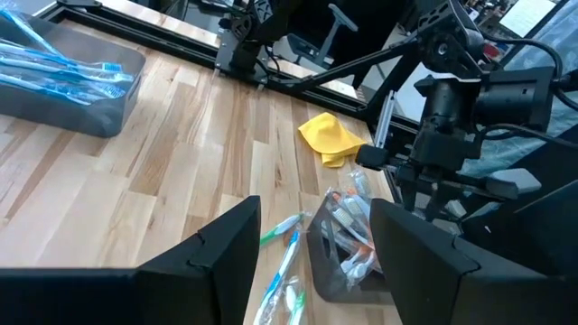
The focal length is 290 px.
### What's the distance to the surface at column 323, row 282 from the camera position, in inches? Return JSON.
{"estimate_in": 15.7}

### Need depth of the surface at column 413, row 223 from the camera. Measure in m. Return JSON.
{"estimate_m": 0.083}

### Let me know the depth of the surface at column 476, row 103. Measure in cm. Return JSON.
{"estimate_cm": 35.0}

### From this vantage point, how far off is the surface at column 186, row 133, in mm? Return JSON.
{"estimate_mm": 513}

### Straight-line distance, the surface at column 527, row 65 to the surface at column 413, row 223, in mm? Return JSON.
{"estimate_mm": 2608}

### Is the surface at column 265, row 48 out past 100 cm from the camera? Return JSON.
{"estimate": false}

